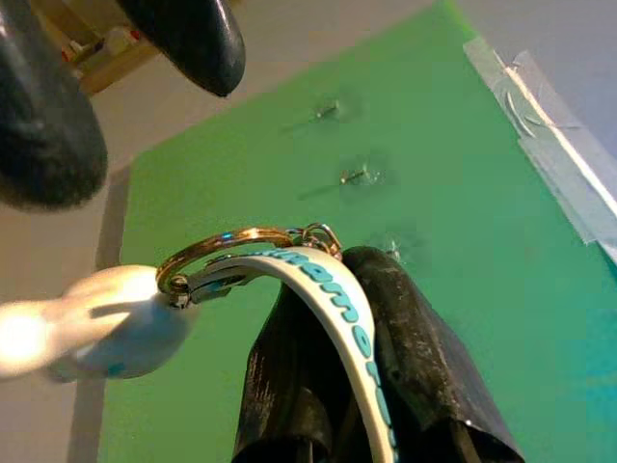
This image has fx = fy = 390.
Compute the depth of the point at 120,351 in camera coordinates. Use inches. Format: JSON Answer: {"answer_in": 3.3}
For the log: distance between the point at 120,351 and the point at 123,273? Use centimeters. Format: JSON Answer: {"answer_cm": 1.7}
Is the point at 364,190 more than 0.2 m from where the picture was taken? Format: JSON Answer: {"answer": true}
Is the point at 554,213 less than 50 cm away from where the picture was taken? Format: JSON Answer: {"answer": true}
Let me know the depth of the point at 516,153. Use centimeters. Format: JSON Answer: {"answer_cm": 36.8}
